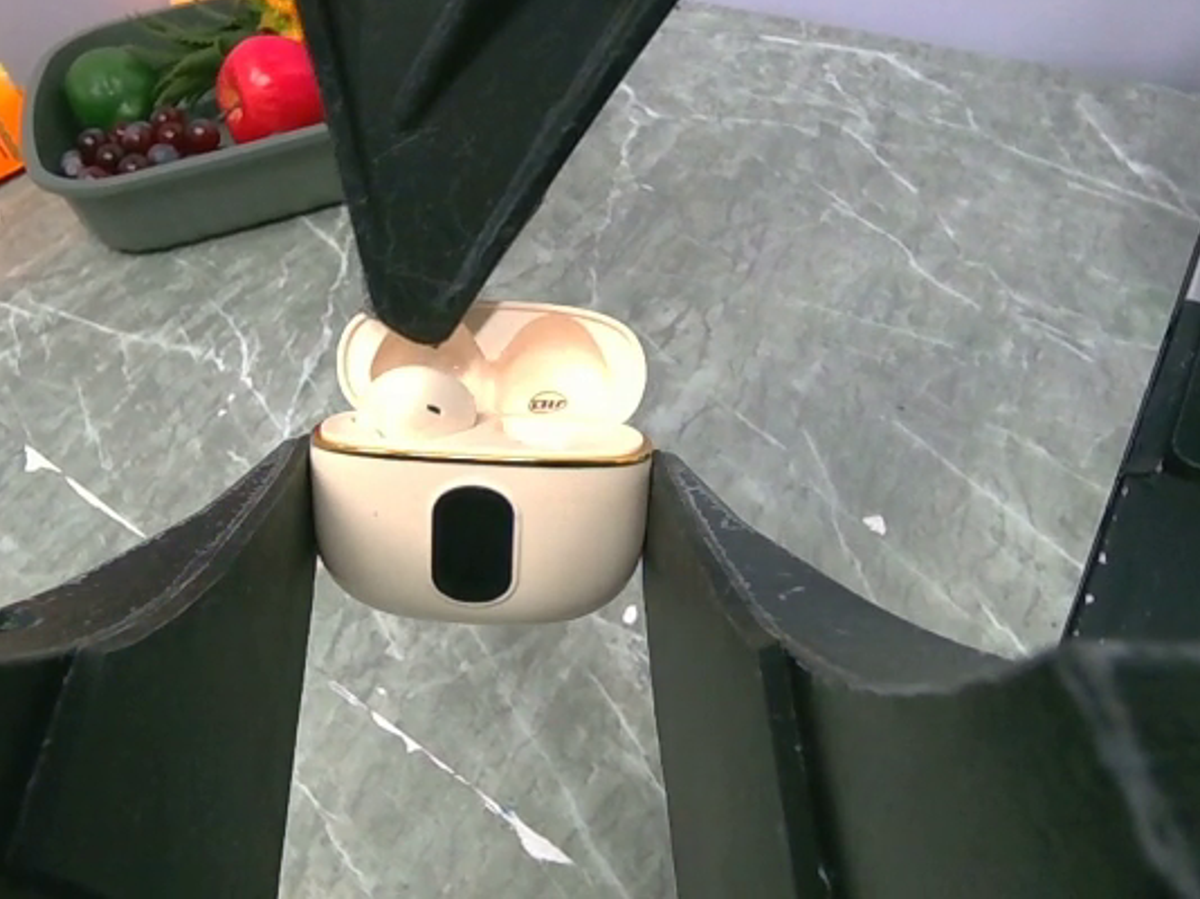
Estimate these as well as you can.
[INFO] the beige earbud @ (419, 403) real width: 1.2 cm.
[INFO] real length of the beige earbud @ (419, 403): 1.7 cm.
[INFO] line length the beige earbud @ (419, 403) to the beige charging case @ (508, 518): 2.2 cm.
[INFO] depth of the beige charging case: 13.0 cm.
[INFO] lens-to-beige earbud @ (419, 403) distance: 13.5 cm.
